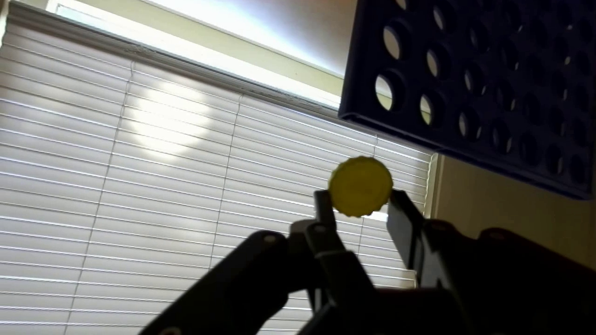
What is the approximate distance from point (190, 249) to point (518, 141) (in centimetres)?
52.7

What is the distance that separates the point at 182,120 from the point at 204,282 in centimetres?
55.6

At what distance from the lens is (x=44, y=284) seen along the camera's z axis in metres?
0.51

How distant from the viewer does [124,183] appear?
0.56 metres

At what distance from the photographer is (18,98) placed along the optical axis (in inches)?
20.07

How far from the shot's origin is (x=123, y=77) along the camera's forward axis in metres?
0.57

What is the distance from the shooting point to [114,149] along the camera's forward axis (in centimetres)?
56.0

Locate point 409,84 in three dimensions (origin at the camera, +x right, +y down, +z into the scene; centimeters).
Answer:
(6.4, -5.0, 20.1)

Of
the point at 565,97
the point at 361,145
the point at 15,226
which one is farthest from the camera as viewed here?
the point at 361,145

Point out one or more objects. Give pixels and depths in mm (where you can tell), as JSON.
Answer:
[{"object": "yellow ring", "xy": [360, 183]}, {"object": "blue game board", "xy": [451, 93], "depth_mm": 217}]

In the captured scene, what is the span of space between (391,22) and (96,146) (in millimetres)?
519

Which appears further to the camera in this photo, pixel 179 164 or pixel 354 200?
pixel 179 164

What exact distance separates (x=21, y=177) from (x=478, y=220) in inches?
35.17

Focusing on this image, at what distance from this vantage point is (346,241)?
73.6 cm

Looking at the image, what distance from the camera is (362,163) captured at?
0.519 ft

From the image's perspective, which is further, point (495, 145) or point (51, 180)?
point (51, 180)

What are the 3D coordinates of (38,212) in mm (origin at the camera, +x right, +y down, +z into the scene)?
(-393, 64, 513)

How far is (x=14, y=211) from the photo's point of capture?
1.642 ft
